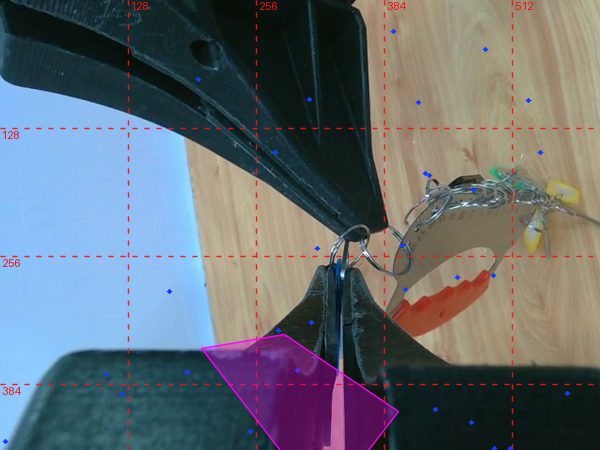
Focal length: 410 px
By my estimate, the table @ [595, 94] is 0.274 m from the camera.
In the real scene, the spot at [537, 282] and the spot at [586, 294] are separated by 0.037 m, point to point.
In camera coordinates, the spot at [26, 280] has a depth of 0.578 m.
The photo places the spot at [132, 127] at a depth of 0.707 m.
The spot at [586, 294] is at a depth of 0.284 m.
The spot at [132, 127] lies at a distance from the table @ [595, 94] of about 0.661 m.
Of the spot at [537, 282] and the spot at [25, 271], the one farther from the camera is the spot at [25, 271].
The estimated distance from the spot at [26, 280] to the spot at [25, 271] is 0.013 m.
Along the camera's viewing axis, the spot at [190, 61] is 0.110 m out.
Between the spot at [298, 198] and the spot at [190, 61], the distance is 0.053 m.
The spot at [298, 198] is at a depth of 0.139 m.
